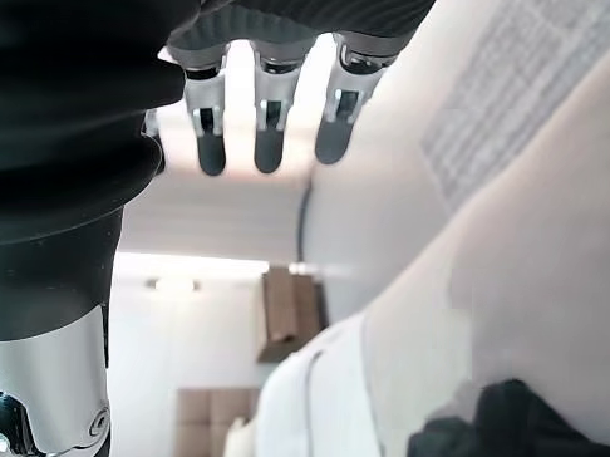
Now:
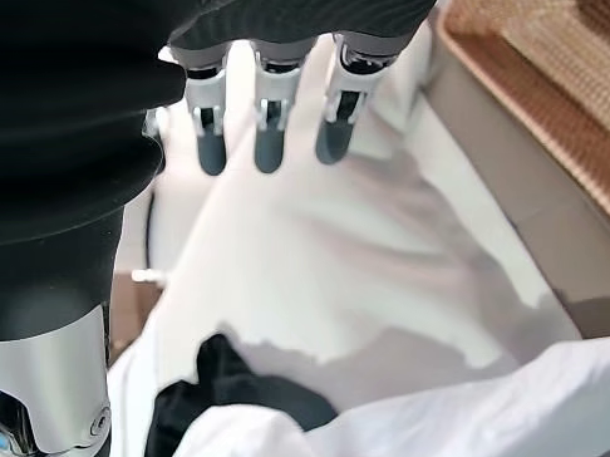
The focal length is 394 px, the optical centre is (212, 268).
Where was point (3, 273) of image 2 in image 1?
on the gripper
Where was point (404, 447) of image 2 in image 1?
out of view
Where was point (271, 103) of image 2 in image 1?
on the gripper
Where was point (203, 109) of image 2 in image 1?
on the gripper
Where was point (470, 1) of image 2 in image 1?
out of view
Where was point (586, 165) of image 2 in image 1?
out of view
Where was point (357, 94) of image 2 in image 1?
on the gripper
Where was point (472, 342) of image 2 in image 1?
out of view
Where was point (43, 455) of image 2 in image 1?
on the gripper
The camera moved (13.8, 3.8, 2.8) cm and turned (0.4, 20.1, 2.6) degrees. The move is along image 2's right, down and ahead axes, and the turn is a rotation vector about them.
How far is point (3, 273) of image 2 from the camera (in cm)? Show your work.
Match in image 1: it moves with the camera, so can't triangulate
Depth ≈ 6.1 cm
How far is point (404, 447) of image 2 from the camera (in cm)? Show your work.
Match in image 1: out of view, so can't triangulate
Depth ≈ 28.1 cm
